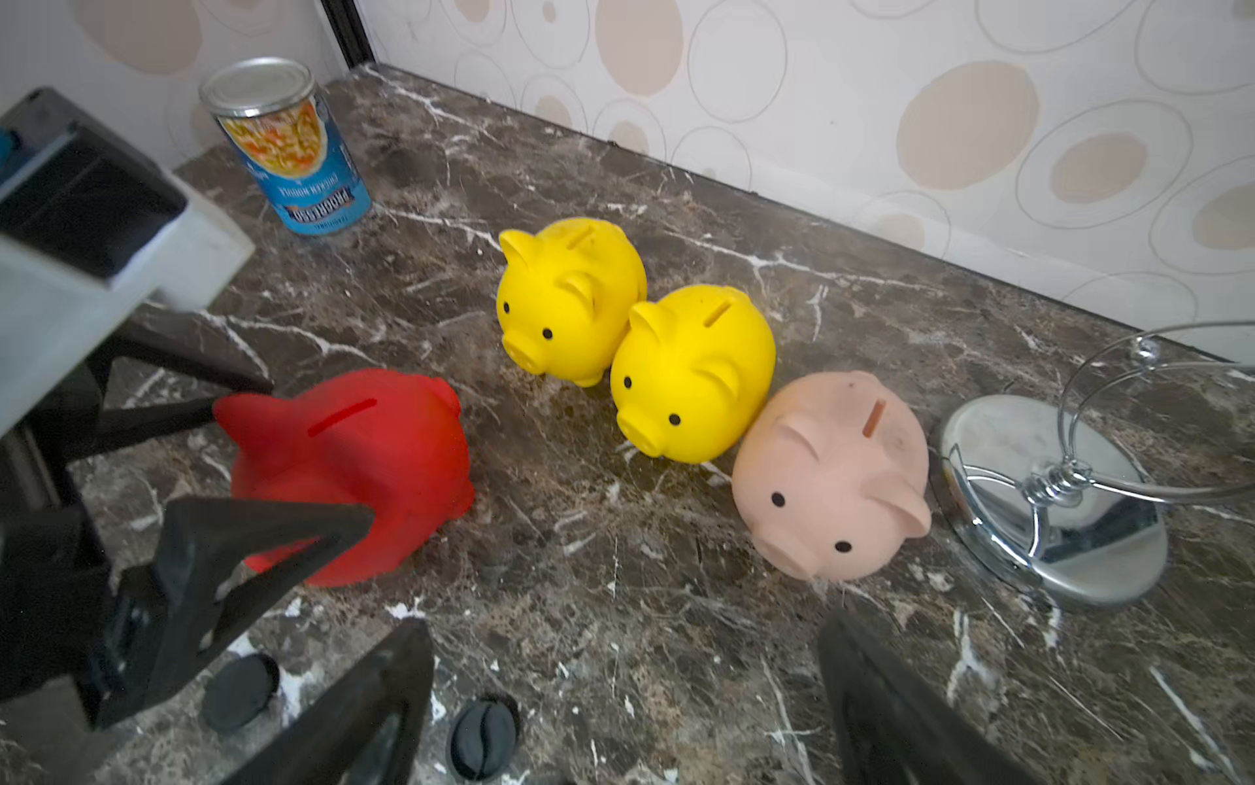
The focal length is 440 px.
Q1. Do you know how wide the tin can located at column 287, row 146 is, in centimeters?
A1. 8.0 centimeters

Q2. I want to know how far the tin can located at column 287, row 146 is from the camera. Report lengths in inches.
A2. 14.5 inches

